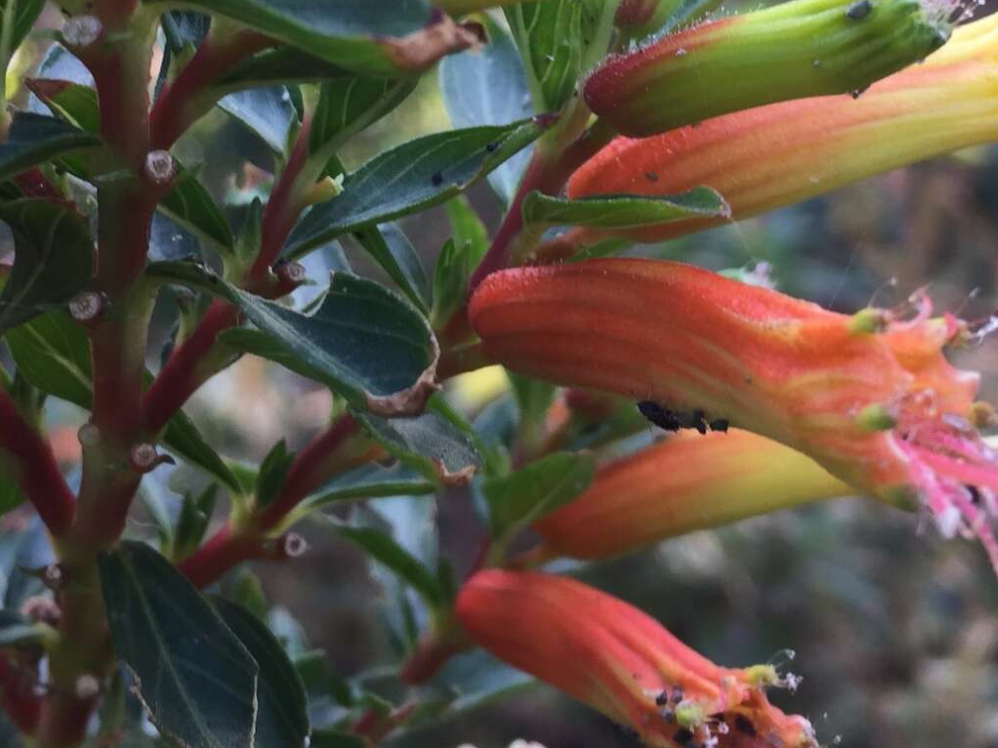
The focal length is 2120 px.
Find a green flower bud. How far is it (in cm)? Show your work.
Pixel: (778, 50)
Edges: (592, 103), (964, 2)
Span in the image = sqrt((964 - 592)**2 + (103 - 2)**2) = 385 px
True span ~ 1.8 cm
Distance = focal length * true span / span in the image = 2120 * 1.8 / 385 = 9.9 cm
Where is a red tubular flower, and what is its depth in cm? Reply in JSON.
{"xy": [909, 113], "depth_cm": 10.6}
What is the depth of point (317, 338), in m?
0.096
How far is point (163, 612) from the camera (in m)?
0.100
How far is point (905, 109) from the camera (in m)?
0.106
